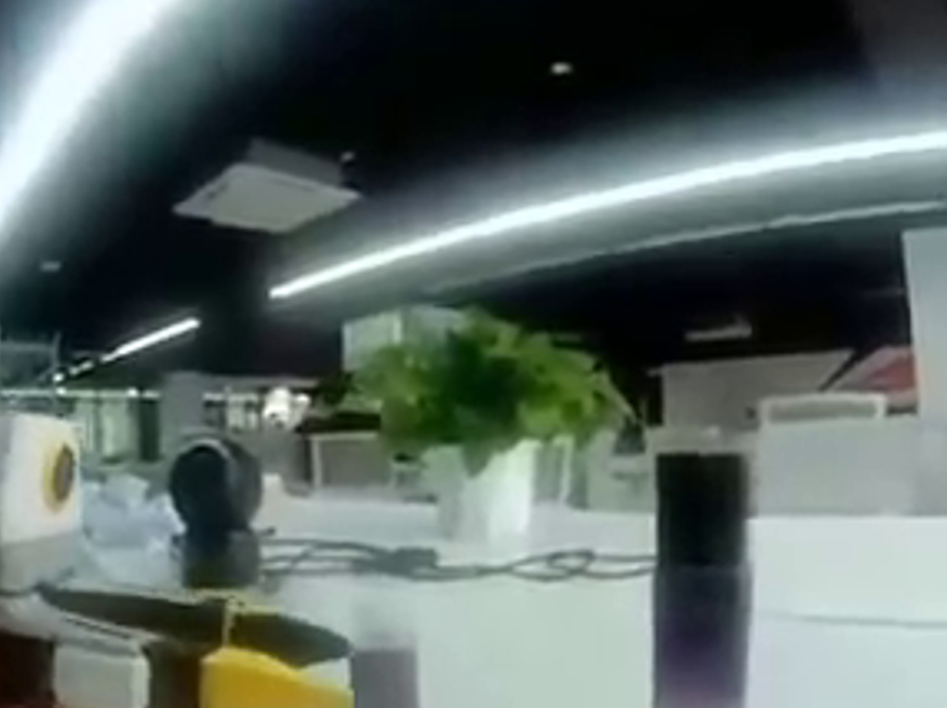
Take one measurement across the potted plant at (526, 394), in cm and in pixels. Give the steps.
Actual span ~ 26.9 cm
Opposite edges: (422, 460), (588, 356)
Span in pixels = sqrt((588 - 422)**2 + (460 - 356)**2) = 196 px
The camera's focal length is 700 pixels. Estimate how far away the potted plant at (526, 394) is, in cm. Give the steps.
Depth = focal length * actual span / span in pixels = 700 * 26.9 / 196 = 96.1 cm
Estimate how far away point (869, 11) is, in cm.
224.2
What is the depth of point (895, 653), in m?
0.350
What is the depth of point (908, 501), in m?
1.256
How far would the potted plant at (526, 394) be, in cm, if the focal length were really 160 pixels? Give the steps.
Depth = focal length * actual span / span in pixels = 160 * 26.9 / 196 = 22.0 cm
